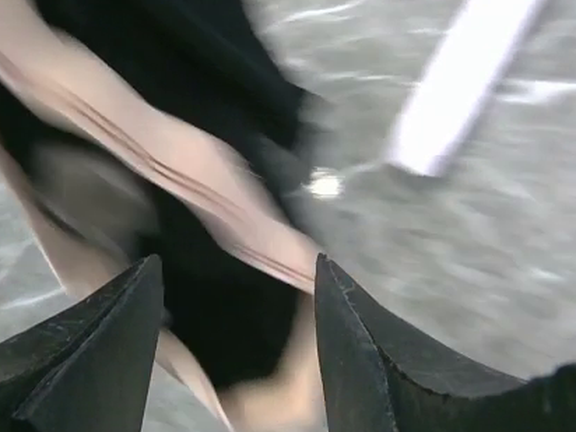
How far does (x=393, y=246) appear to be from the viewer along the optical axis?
1.028 feet

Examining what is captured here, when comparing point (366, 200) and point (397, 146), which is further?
point (366, 200)

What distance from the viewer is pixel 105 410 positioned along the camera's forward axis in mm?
95

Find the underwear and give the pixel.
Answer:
(162,53)

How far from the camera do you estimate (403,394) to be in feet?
0.20

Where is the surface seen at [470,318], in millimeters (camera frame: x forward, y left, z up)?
(302, -98, -55)

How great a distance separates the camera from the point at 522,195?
30.8cm

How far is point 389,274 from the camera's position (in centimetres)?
31.1

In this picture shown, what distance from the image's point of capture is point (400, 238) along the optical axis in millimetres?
313

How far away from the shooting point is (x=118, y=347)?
4.04 inches

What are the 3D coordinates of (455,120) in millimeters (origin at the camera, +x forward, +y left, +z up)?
(298, -89, 51)

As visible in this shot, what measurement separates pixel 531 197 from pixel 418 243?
6.6cm

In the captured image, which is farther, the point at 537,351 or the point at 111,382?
the point at 537,351

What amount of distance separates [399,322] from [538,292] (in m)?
0.23

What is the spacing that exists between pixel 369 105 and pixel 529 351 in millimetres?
160

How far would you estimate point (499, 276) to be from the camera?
303 millimetres

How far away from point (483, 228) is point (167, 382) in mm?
199
